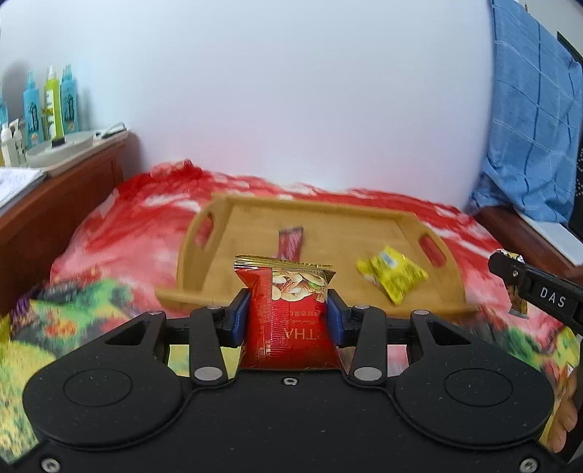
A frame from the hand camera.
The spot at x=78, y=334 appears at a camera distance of 21.7 centimeters.
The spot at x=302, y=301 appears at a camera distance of 12.8 centimeters.
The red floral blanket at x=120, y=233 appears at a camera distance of 39.1 centimeters.
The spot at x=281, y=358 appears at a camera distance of 10.8 centimeters.
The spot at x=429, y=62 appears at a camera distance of 50.5 centimeters.
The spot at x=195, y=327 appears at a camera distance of 8.3 centimeters.
